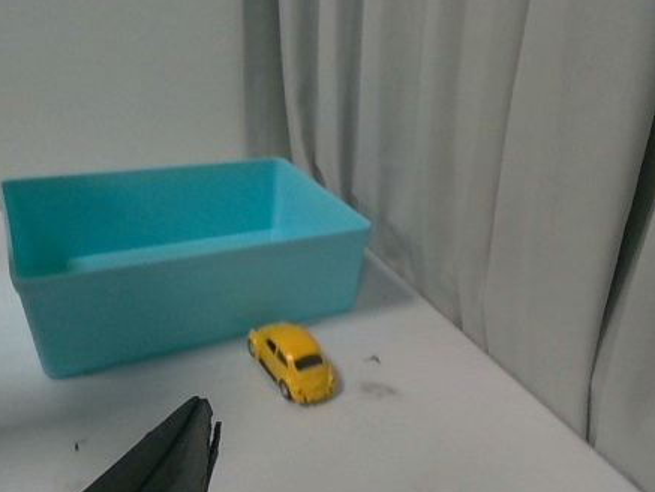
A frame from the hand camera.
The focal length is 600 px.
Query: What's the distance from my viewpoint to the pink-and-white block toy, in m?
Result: I can't find the pink-and-white block toy in this picture.
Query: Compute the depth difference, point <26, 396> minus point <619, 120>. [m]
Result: From the viewpoint, point <26, 396> is farther than point <619, 120> by approximately 0.136 m.
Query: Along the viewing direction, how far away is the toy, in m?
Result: The toy sits 0.503 m from the camera.
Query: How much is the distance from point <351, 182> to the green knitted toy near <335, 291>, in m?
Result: I can't find the green knitted toy in this picture.
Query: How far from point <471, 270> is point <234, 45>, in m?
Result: Between point <234, 45> and point <471, 270>, the distance is 0.464 m.
